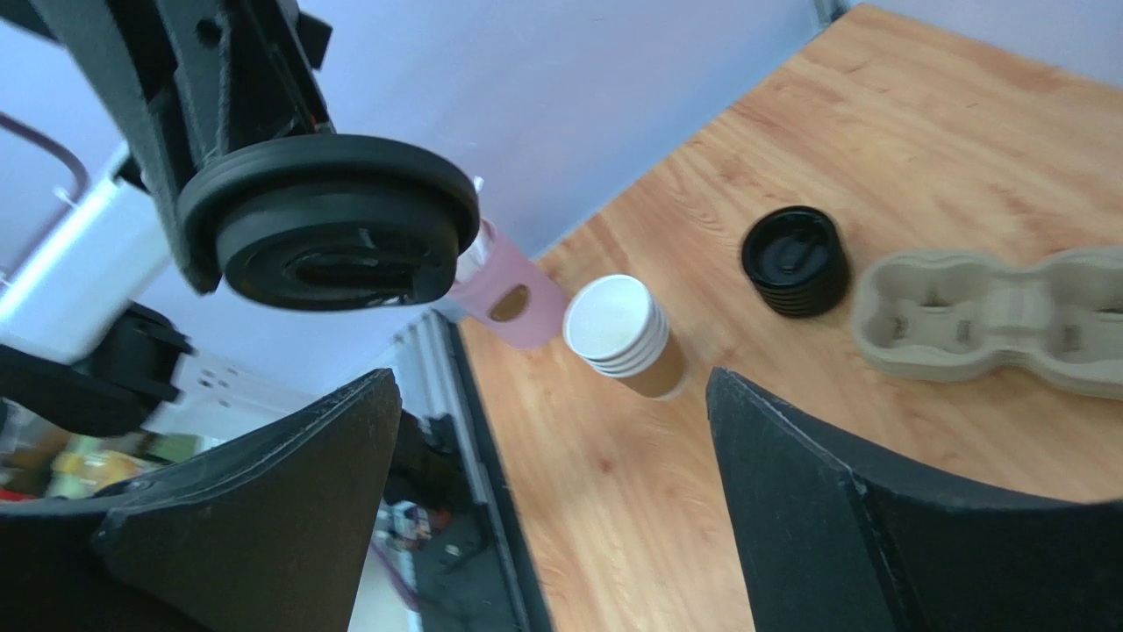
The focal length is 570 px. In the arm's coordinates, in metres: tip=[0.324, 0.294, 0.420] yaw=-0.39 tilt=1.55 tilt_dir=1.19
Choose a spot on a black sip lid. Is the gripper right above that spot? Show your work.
Black sip lid: pixel (793, 255)
Going straight down, the gripper lands at: (845, 620)
Gap right in the picture ~ 0.053 m (measured in the arm's xy plane; from this camera angle, the point appears left of the landing spot)
Gap up in the picture ~ 0.284 m
Picture right, in the arm's axes = (cos(yaw), sin(yaw)) = (cos(-0.39), sin(-0.39)) = (0.925, -0.380)
Picture up, in the arm's axes = (-sin(yaw), cos(yaw)) = (0.380, 0.925)
Move = gap right * picture right + gap up * picture up = 0.053 * (0.925, -0.380) + 0.284 * (0.380, 0.925) = (0.157, 0.243) m
New position = tip + move = (0.324, 0.294) + (0.157, 0.243) = (0.481, 0.537) m
Distance to move = sqrt(0.157**2 + 0.243**2) = 0.289 m
Lined up (within 0.02 m)? 0.289 >= 0.02, so no
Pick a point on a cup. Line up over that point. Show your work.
Cup: pixel (618, 332)
Going straight down, the gripper lands at: (845, 620)
Gap right in the picture ~ -0.104 m
Gap up in the picture ~ 0.224 m
Picture right, in the arm's axes = (cos(yaw), sin(yaw)) = (cos(-0.39), sin(-0.39)) = (0.925, -0.380)
Picture up, in the arm's axes = (-sin(yaw), cos(yaw)) = (0.380, 0.925)
Move = gap right * picture right + gap up * picture up = -0.104 * (0.925, -0.380) + 0.224 * (0.380, 0.925) = (-0.011, 0.247) m
New position = tip + move = (0.324, 0.294) + (-0.011, 0.247) = (0.313, 0.541) m
Distance to move = sqrt((-0.011)**2 + 0.247**2) = 0.247 m
Already lined up (within 0.02 m)? 0.247 >= 0.02, so no
